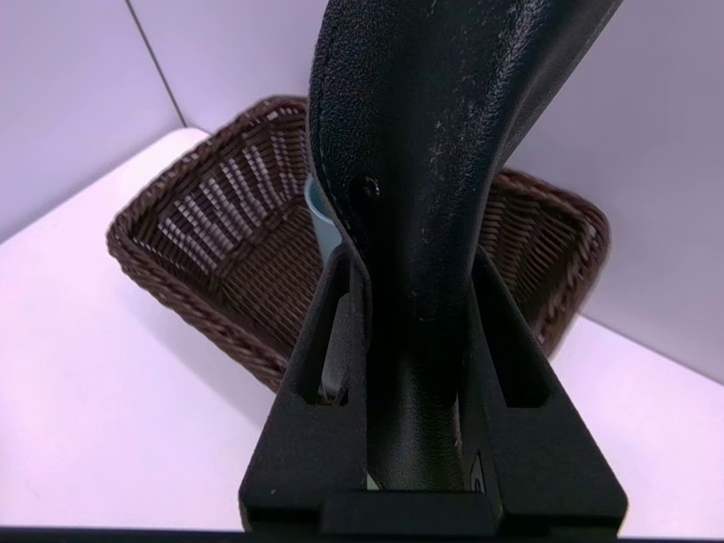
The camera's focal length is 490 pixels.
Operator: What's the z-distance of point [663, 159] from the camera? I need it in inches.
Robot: Roughly 10 inches
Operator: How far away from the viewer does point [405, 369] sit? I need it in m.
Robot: Roughly 0.09 metres
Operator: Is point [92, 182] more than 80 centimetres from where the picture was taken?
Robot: No
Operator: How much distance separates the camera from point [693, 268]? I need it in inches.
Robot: Roughly 11 inches
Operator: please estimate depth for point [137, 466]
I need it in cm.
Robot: Roughly 33 centimetres
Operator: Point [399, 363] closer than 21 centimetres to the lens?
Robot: Yes
